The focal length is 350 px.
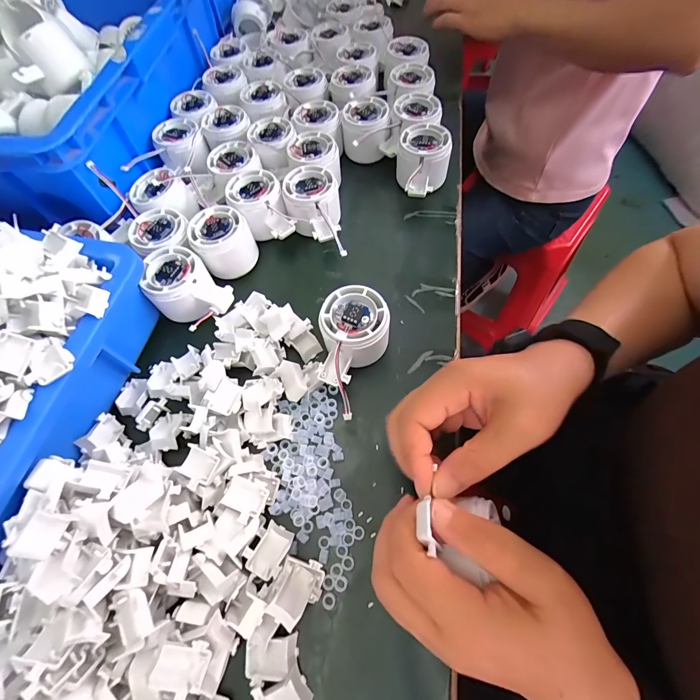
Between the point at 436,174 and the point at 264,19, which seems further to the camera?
the point at 264,19

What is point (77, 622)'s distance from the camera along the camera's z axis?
0.662 ft

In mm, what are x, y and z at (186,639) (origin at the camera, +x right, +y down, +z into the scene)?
(-99, 176, 212)

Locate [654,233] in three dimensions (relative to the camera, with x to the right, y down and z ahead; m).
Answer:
(1.273, -0.487, 1.459)

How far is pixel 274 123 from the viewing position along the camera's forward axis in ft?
1.370

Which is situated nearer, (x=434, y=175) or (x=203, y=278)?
(x=203, y=278)

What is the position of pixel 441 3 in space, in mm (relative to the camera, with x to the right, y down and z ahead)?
(134, -509, 513)

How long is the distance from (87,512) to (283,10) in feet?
2.479

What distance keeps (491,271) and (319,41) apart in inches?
24.65

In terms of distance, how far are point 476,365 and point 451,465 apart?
6.3cm

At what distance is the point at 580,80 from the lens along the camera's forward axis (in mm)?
503

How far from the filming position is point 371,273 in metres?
0.372

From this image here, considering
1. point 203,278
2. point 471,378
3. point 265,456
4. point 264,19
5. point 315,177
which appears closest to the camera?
point 471,378

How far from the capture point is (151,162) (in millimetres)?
416

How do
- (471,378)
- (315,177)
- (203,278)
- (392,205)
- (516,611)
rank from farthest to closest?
(392,205)
(315,177)
(203,278)
(471,378)
(516,611)

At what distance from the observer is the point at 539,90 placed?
0.533 m

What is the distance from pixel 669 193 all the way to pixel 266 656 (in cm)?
189.6

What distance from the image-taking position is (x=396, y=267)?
37.6cm

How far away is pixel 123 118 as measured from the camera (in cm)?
37.1

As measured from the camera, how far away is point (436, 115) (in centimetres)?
40.9

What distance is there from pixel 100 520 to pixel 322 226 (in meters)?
0.305

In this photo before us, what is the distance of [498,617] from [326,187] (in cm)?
36.7

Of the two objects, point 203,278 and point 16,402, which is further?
point 203,278
